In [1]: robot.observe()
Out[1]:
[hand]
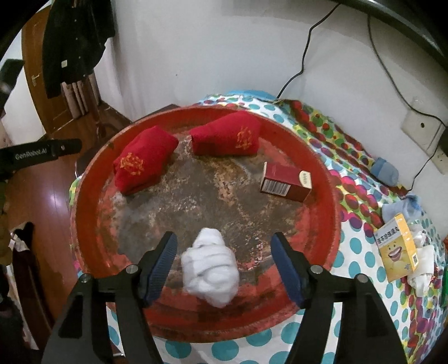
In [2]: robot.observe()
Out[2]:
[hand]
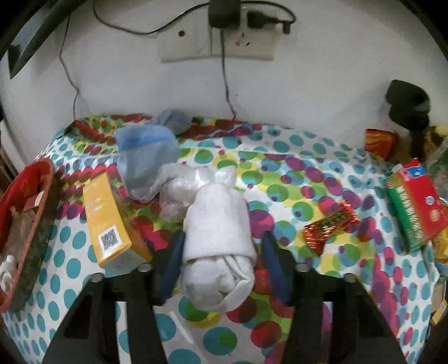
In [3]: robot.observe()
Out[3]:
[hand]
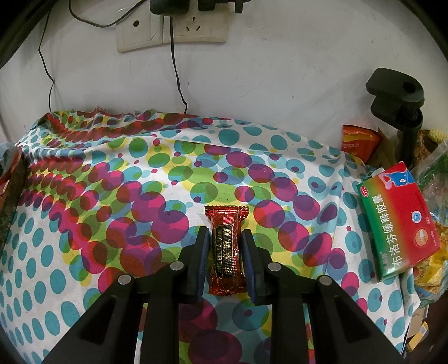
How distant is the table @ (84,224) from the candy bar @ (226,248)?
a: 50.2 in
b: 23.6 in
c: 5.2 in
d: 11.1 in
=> c
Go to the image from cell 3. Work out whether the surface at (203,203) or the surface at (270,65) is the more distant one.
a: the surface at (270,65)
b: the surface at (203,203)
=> a
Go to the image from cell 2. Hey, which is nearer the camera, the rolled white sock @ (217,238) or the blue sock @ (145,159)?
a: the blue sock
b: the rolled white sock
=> b
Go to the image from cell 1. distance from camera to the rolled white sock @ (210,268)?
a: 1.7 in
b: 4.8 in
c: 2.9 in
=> b
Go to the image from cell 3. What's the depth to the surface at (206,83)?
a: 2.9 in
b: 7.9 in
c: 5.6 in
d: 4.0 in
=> b
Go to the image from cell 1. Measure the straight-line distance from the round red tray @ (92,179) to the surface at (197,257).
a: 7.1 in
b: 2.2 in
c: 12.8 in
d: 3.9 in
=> a
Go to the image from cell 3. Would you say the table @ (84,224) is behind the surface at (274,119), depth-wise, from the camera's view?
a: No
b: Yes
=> a
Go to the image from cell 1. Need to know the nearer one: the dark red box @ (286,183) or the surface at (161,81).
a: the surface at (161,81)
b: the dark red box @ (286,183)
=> b
